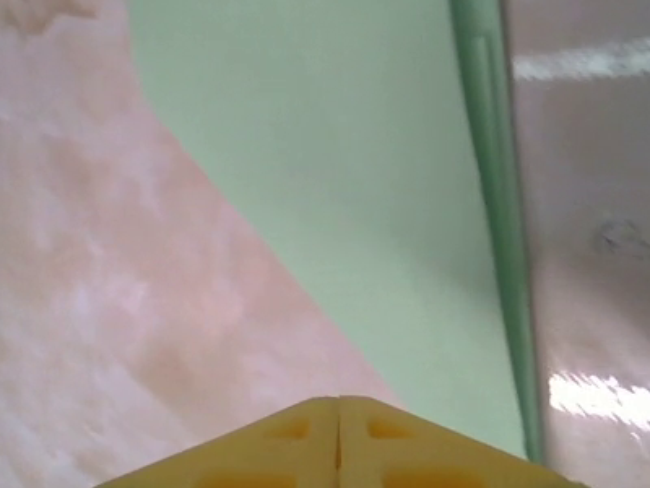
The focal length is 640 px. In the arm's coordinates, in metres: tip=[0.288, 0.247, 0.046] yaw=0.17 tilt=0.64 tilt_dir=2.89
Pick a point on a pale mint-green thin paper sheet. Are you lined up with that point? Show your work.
Pale mint-green thin paper sheet: pixel (293, 33)
Where the gripper would land if it went straight down: (452, 334)
Gap right in the picture: about -0.036 m
Gap up in the picture: about 0.057 m
Picture right, in the arm's axes = (cos(yaw), sin(yaw)) = (cos(0.17), sin(0.17)) = (0.986, 0.169)
Picture up, in the arm's axes = (-sin(yaw), cos(yaw)) = (-0.169, 0.986)
Move = gap right * picture right + gap up * picture up = -0.036 * (0.986, 0.169) + 0.057 * (-0.169, 0.986) = (-0.045, 0.050) m
New position = tip + move = (0.288, 0.247) + (-0.045, 0.050) = (0.243, 0.297) m
Distance to move = sqrt((-0.045)^2 + 0.050^2) = 0.067 m
Lined up (within 0.02 m)? 0.067 >= 0.02, so no
